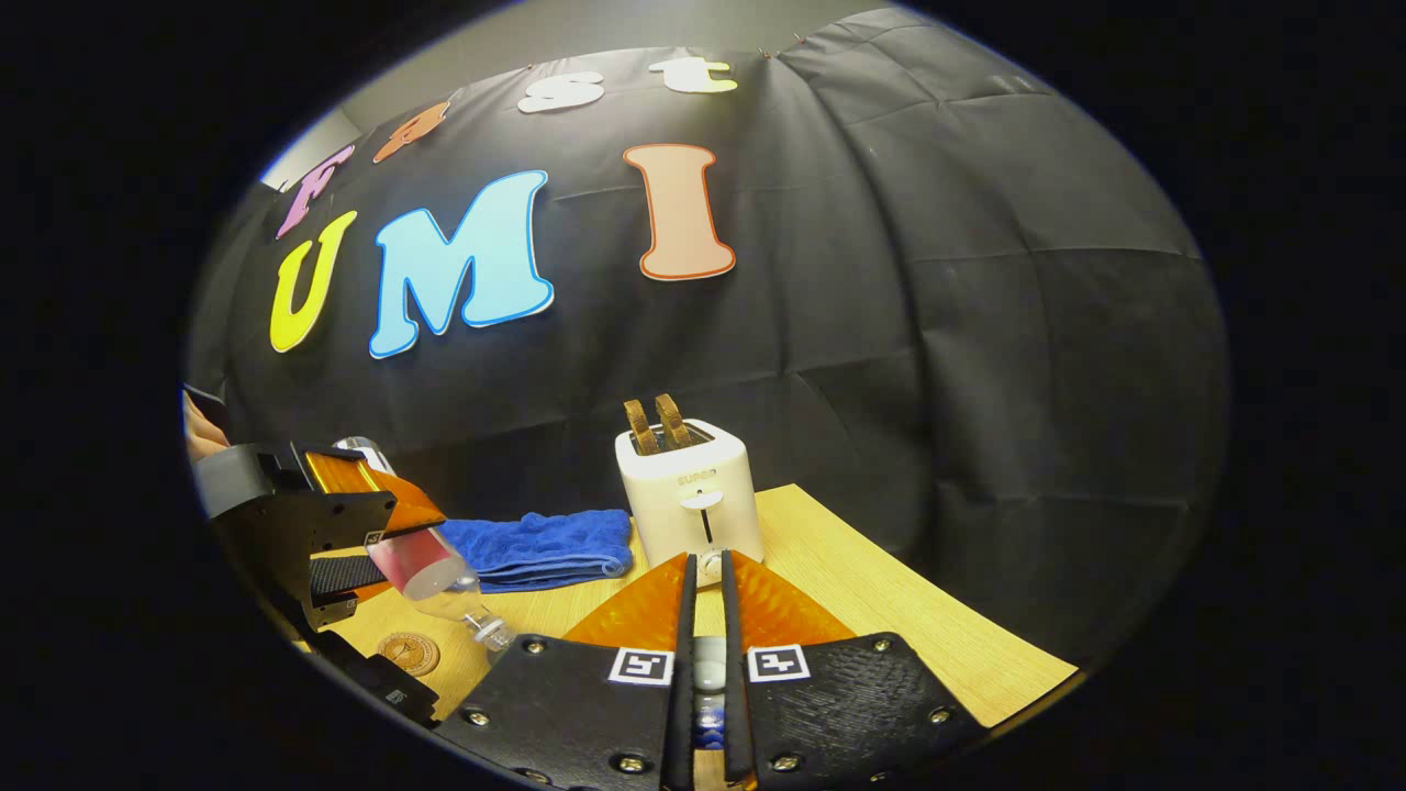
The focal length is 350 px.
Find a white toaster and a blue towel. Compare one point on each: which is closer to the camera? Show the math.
White toaster: at (690, 492), depth ≈ 29.9 cm
Blue towel: at (539, 553), depth ≈ 36.6 cm
Compare the depths: 29.9 < 36.6
Closer: white toaster
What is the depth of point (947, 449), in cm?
40.7
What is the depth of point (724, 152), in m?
0.508
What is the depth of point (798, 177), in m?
0.509
